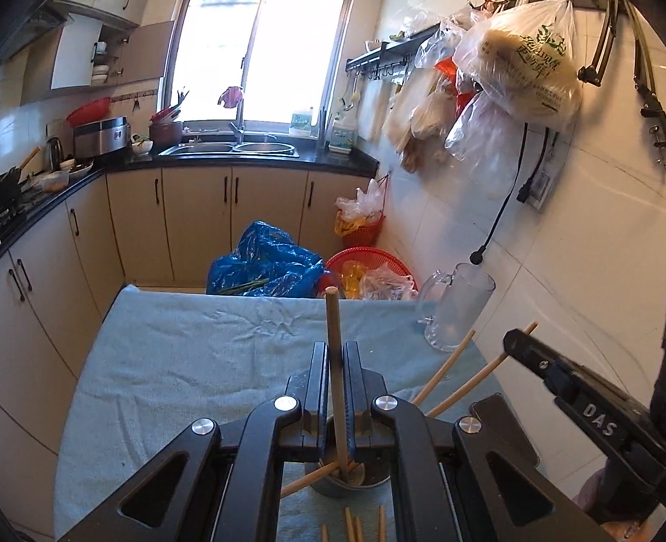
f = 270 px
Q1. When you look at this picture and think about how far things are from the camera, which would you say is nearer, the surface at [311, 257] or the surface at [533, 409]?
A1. The surface at [533, 409] is the nearer one.

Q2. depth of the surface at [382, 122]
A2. Depth: 121.2 centimetres.

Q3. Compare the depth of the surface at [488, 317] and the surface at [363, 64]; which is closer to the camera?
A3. The surface at [488, 317] is in front.

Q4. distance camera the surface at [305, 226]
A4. 139.1 centimetres, roughly.

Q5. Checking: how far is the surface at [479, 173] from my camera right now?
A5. Approximately 52.6 centimetres.

